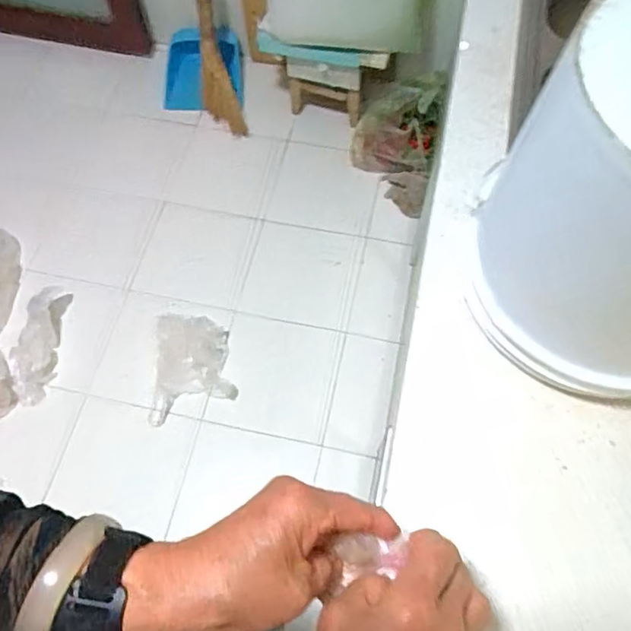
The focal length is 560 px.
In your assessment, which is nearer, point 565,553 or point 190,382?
point 565,553

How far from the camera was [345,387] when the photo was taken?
1.395 m

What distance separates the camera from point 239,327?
1.482 m

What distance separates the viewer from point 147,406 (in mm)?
1387

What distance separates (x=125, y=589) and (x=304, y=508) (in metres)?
0.103

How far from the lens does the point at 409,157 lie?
1.609 metres

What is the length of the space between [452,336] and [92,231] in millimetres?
1581

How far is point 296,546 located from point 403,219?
143.9 cm

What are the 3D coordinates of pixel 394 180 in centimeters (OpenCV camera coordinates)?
(23.5, -40.0, 164.7)

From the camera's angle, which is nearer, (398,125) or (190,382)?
(190,382)

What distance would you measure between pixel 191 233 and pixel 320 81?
583 millimetres

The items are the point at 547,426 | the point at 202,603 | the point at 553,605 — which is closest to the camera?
the point at 202,603

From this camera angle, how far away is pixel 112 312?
151.2 centimetres

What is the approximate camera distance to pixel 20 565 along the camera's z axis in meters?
0.284

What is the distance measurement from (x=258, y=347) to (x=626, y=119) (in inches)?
44.43

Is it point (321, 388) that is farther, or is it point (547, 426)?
point (321, 388)

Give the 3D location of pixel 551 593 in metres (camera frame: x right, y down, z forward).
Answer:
(0.196, 0.230, 0.461)

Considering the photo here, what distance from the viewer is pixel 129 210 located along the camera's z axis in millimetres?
1771

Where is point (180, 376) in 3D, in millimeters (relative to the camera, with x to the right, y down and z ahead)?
(-341, 155, 1406)

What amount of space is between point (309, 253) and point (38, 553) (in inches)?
53.32

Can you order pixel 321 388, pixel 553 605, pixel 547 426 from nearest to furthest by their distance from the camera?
1. pixel 553 605
2. pixel 547 426
3. pixel 321 388

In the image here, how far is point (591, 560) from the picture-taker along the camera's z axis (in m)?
0.470

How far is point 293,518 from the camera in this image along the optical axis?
0.315 metres
